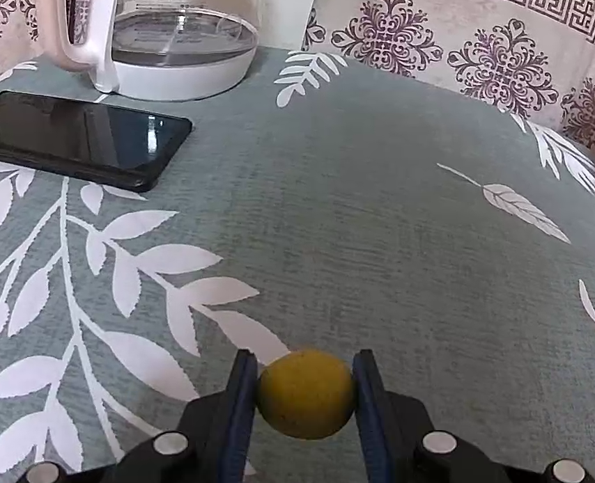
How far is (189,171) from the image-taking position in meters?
0.24

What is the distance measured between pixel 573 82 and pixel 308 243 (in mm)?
459

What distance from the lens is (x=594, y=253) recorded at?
26.9cm

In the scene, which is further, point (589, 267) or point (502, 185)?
point (502, 185)

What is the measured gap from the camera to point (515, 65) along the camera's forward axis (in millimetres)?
449

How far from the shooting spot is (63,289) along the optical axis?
16.5 centimetres

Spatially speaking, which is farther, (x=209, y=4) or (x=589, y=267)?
(x=209, y=4)

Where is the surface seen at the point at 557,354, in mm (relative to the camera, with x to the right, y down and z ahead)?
(137, 58, 190)

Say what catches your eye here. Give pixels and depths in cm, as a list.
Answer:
- tablecloth (341, 233): 22.7 cm
- phone (70, 139): 23.2 cm
- small yellow-green fruit (306, 393): 10.8 cm

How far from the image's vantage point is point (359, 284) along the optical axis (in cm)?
20.2

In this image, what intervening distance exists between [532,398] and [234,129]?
0.25m

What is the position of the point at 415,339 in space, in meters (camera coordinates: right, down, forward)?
(0.053, 0.044, 0.184)

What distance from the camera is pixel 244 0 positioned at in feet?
1.04

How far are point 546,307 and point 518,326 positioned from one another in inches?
1.20

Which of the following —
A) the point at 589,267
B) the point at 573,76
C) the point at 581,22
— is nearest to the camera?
the point at 589,267

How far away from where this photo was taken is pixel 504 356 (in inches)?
7.28

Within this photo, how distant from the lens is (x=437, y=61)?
1.561ft

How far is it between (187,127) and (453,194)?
18.3cm
